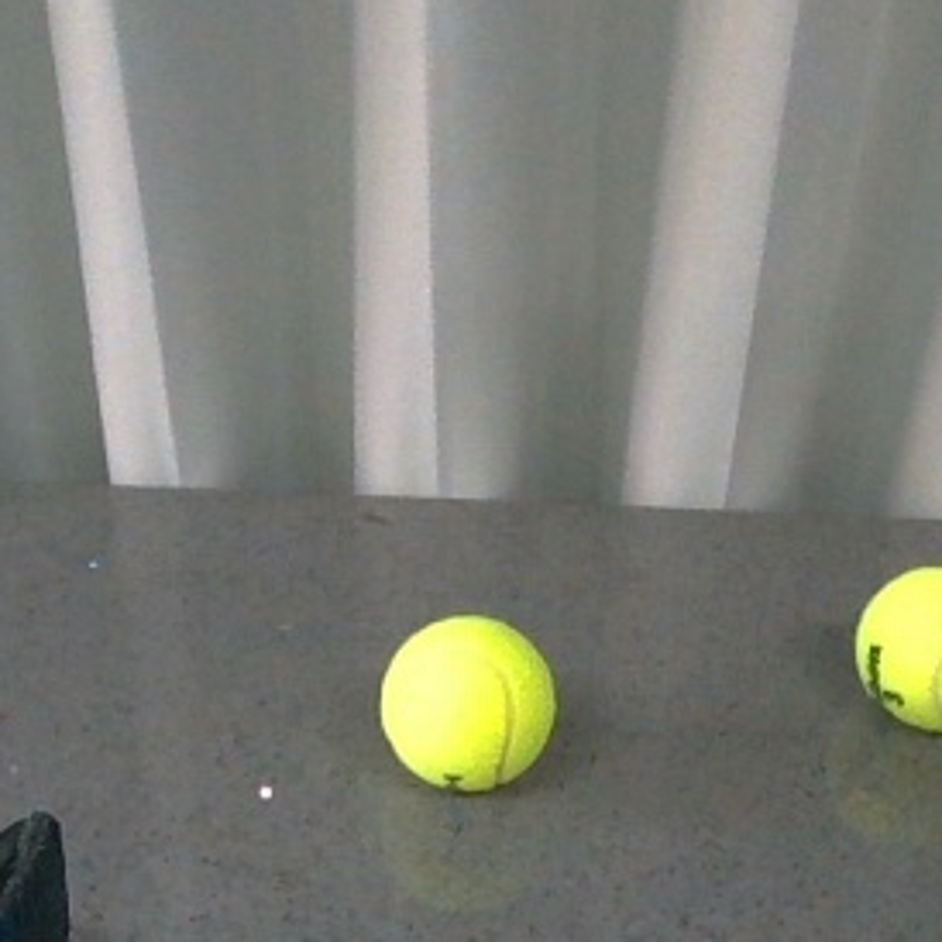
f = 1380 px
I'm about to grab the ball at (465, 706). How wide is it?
~6.5cm
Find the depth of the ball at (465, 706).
~50.9cm
